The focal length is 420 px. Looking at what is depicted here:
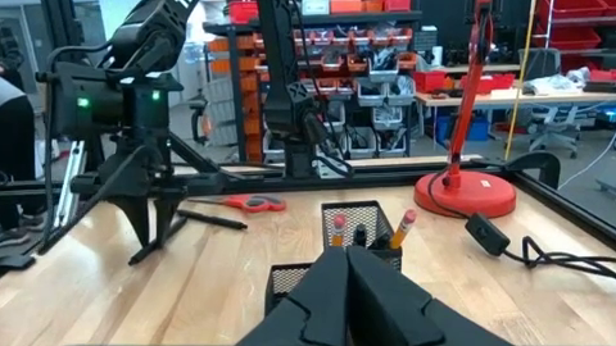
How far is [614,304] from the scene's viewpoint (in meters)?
0.389

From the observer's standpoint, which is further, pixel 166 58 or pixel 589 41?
pixel 589 41

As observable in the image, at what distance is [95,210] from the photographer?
27.01 inches

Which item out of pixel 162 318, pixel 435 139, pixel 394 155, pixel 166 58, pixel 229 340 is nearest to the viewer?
pixel 229 340

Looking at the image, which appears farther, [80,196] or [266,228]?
[80,196]

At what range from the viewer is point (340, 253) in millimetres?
97

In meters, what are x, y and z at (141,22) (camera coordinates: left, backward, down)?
(0.191, -0.477, -0.173)

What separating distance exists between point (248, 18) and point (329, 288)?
2590 millimetres

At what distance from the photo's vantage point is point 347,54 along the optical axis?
2.243 meters

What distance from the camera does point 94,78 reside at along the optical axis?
446 mm

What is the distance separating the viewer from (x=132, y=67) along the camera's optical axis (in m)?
0.455

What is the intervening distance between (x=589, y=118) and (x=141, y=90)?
4.352 m

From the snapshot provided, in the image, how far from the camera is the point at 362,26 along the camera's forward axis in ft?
7.323

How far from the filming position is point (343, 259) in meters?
0.092

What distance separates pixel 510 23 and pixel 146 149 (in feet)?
13.349

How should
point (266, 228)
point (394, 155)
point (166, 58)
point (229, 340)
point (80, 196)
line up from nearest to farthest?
point (229, 340)
point (166, 58)
point (266, 228)
point (80, 196)
point (394, 155)

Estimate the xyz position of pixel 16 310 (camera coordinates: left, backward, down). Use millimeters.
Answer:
(303, -414, 143)

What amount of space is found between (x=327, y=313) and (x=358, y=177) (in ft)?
2.212

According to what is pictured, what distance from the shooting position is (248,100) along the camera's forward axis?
2581 millimetres

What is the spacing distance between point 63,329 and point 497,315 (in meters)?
0.411

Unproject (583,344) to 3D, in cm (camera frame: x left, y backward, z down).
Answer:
(-23.1, -34.0, 14.4)

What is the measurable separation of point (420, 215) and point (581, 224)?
0.208 m

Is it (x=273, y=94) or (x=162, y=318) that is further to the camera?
(x=273, y=94)
